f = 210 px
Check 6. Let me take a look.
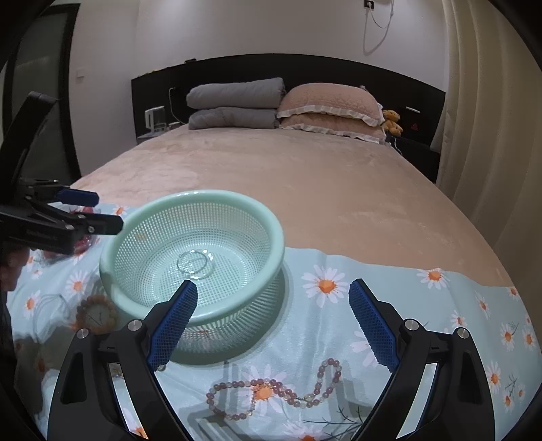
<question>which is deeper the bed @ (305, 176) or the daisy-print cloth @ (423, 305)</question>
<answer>Looks like the bed.</answer>
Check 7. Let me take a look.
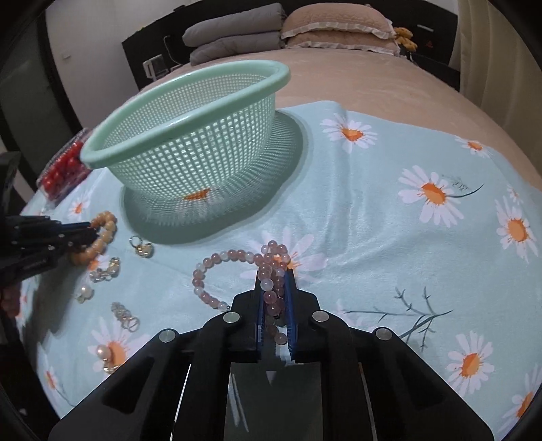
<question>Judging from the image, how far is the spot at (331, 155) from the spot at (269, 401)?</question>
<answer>Around 18.0 cm.</answer>
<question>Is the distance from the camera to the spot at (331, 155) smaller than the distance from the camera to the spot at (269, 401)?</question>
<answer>No.</answer>
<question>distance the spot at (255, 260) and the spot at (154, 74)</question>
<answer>approx 191.2 cm</answer>
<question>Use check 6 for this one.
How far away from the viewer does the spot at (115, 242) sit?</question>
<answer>It's 19.9 cm away.</answer>
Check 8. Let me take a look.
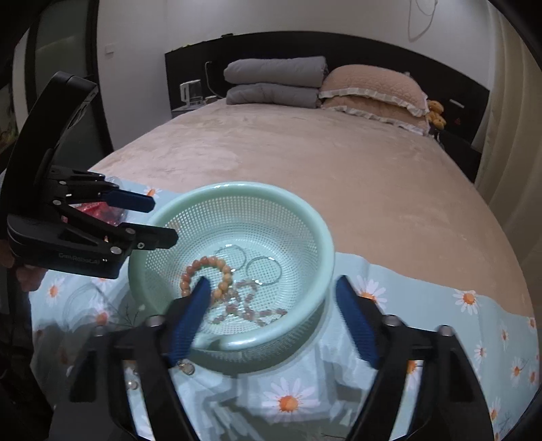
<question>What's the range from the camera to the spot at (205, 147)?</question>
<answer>Approximately 57.4 cm.</answer>
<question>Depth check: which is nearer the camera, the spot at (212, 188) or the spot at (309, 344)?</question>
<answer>That's the spot at (309, 344).</answer>
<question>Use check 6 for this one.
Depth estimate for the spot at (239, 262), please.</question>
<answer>I'd estimate 28.4 cm.</answer>
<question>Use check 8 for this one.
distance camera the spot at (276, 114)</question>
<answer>88.7 cm from the camera.</answer>
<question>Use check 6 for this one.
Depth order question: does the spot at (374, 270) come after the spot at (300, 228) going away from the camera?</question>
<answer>No.</answer>
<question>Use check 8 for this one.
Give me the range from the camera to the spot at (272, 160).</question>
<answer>Roughly 48.8 cm.</answer>
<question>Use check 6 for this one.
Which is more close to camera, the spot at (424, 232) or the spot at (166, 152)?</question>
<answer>I'd say the spot at (424, 232).</answer>
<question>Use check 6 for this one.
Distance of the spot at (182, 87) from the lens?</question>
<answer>148.8 cm.</answer>
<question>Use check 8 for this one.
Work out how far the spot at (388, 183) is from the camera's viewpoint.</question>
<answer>It's roughly 42.5 cm from the lens.</answer>
